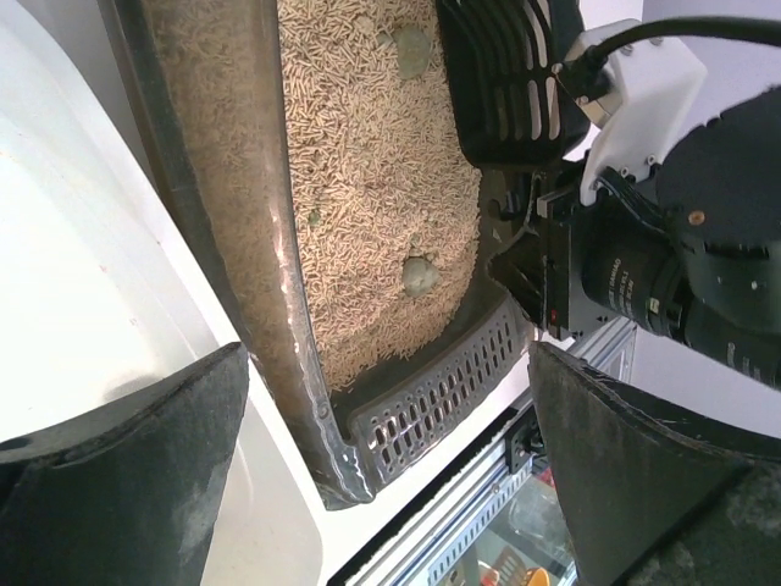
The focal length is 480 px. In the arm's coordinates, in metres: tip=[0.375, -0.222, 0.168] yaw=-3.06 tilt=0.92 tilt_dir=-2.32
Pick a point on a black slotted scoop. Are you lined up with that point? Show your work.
Black slotted scoop: at (516, 121)
Where the gripper would land if lowered vertically: (267, 302)
Offset right in the picture ~ 0.178 m
Offset up in the picture ~ 0.076 m
Picture right, in the arm's axes = (cos(yaw), sin(yaw)) = (cos(-3.06), sin(-3.06)) = (-0.997, -0.082)
Picture up, in the arm's axes = (-sin(yaw), cos(yaw)) = (0.082, -0.997)
Move = offset right * picture right + offset up * picture up = 0.178 * (-0.997, -0.082) + 0.076 * (0.082, -0.997) = (-0.171, -0.090) m
Goal = tip + move = (0.375, -0.222) + (-0.171, -0.090) = (0.204, -0.312) m
Length of the move = sqrt((-0.171)**2 + (-0.090)**2) = 0.193 m
Lined up (within 0.02 m)? 0.193 >= 0.02, so no
